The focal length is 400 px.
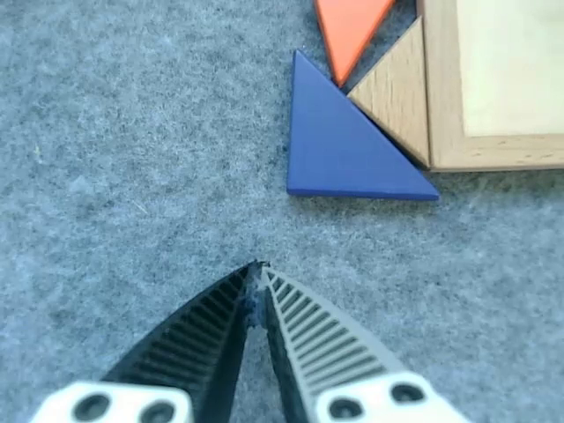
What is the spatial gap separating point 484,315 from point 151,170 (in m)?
0.12

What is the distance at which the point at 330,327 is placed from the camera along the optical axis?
0.302ft

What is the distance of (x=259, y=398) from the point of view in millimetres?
127

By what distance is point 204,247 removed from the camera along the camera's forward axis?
0.13 meters

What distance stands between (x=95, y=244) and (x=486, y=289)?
0.420 feet

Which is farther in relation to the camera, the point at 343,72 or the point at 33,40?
the point at 33,40

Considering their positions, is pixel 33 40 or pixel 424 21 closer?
pixel 424 21

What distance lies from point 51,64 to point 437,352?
0.16 m

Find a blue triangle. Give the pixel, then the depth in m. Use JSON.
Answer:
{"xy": [338, 145], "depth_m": 0.118}

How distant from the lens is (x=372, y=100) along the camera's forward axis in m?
0.12

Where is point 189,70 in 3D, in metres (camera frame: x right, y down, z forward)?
(-0.031, -0.047, 0.135)

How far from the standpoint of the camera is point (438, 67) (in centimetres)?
11.9

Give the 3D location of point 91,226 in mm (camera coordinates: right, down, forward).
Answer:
(-65, 6, 136)

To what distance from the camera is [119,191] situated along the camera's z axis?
136mm

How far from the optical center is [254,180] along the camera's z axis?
0.13m

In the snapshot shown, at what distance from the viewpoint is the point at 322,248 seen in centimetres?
12.9

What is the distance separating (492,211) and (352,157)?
1.88 inches

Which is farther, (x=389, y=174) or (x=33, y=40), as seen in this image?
(x=33, y=40)
